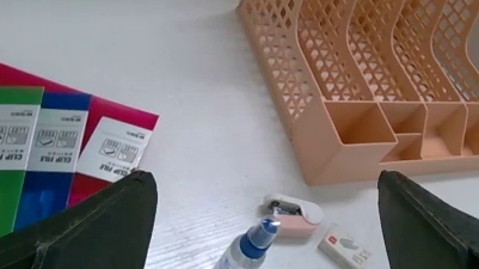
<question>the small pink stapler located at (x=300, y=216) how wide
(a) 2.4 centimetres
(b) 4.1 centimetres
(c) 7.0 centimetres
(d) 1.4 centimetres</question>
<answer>(b) 4.1 centimetres</answer>
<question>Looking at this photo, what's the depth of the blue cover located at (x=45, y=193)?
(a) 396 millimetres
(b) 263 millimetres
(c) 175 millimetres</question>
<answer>(a) 396 millimetres</answer>
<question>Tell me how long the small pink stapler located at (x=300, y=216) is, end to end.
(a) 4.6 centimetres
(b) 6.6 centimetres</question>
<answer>(b) 6.6 centimetres</answer>
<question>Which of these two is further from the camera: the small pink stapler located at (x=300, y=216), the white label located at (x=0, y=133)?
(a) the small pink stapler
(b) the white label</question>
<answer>(a) the small pink stapler</answer>
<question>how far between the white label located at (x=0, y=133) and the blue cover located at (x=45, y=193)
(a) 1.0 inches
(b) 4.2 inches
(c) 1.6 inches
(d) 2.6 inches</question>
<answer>(d) 2.6 inches</answer>
